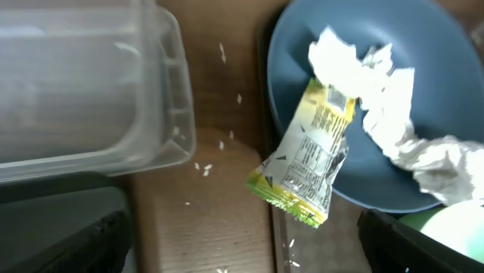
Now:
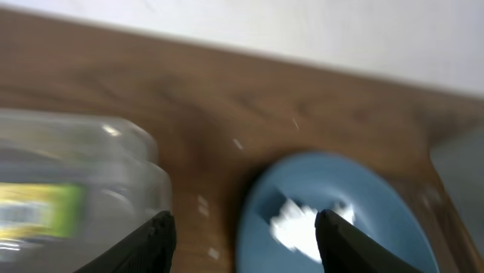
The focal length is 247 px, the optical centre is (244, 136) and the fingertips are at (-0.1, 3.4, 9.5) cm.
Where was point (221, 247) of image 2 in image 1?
[249, 93]
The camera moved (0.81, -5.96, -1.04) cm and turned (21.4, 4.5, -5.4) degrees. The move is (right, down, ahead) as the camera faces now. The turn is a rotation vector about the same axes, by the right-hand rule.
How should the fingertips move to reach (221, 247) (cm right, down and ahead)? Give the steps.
In image 1: (249, 93)
Lens distortion: small
Without the rotation = (249, 93) rotated by (-21.4, -4.5, 5.4) degrees = (229, 186)
Shift in y = 186 - 247 = -61 px
Pixels from centre = 186 - 136 = 50 px
Depth = (focal length × move down - pixels from centre × move ahead) / shift = (247 × (-5.96) - 50 × (-1.04)) / (-61) = (-1472.12 - (-52)) / (-61) = -1420.12 / (-61) = 23.3 cm
Right of the camera = (x - centre x) × depth / focal length = (221 - 244) × 23.3 / 247 = -2.2 cm
Down from the camera = (y - centre y) × depth / focal length = (247 - 136) × 23.3 / 247 = 10.5 cm
From the fingertips = (right, down, depth) - fingertips = (-2.2, 10.5, 23.3) - (-0.1, 3.4, 9.5) = (-2.1, 7.1, 13.8) cm
Would the fingertips close on that exact spot? no
